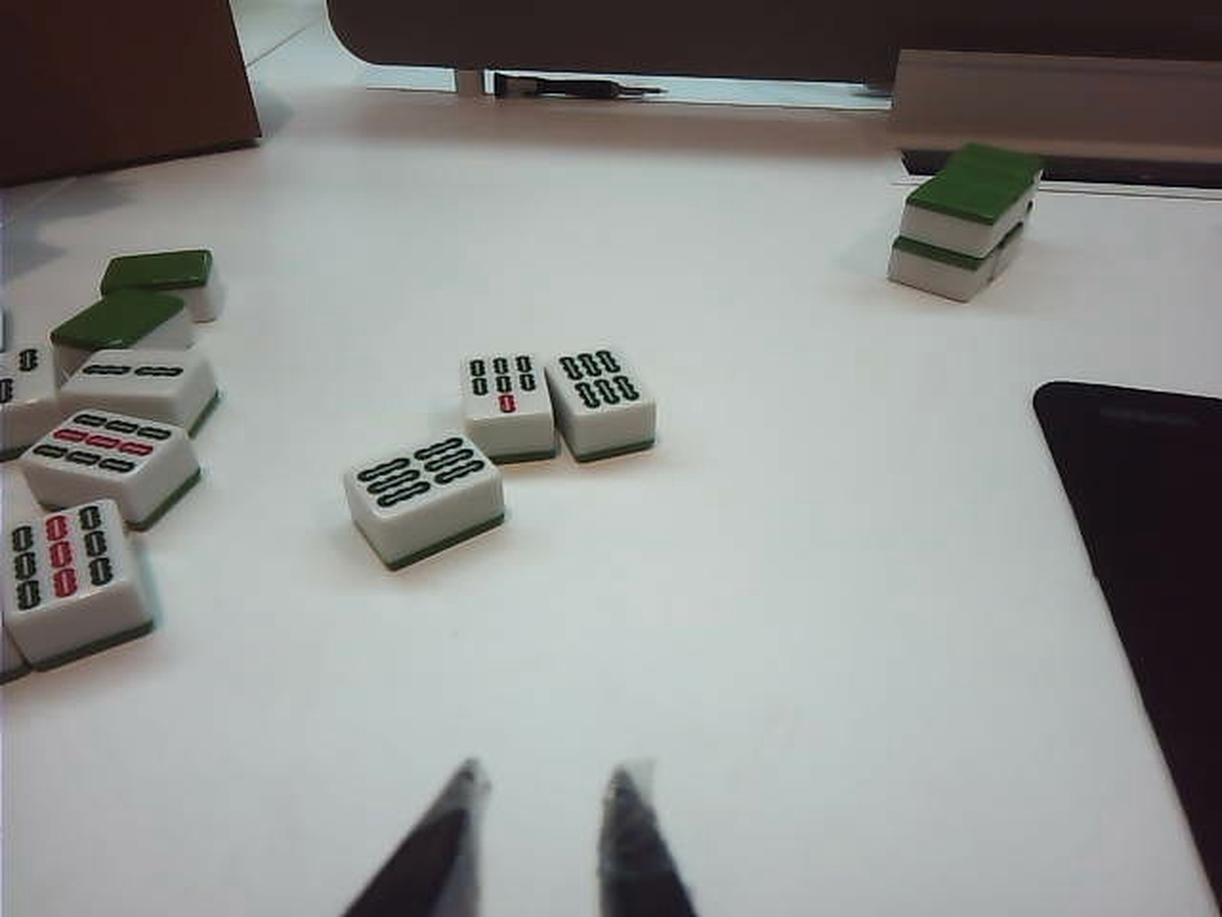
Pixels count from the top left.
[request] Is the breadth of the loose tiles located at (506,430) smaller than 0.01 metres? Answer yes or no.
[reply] no
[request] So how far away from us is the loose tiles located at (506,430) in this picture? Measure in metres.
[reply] about 0.320 metres
